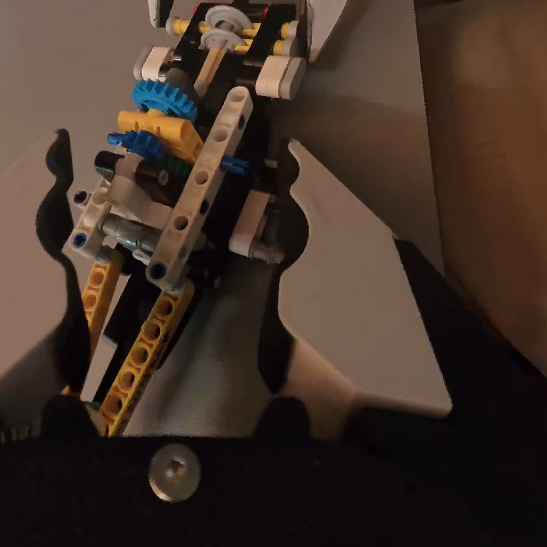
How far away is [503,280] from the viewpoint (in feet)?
0.630

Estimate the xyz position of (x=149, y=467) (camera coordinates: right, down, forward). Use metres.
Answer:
(-0.016, 0.022, 0.055)

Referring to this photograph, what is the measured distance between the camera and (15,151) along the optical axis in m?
0.204

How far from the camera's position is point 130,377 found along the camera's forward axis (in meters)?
0.137

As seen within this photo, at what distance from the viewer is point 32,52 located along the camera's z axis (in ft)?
0.689

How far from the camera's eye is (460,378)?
0.077 m

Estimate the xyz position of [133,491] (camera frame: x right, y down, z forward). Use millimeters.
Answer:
(-17, 24, 53)

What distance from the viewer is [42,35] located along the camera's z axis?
0.690 feet

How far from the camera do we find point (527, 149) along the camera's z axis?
0.627 ft

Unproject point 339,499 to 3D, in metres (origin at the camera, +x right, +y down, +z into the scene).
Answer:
(0.006, 0.024, 0.057)

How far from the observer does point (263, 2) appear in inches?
7.08

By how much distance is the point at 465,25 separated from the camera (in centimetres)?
21.0
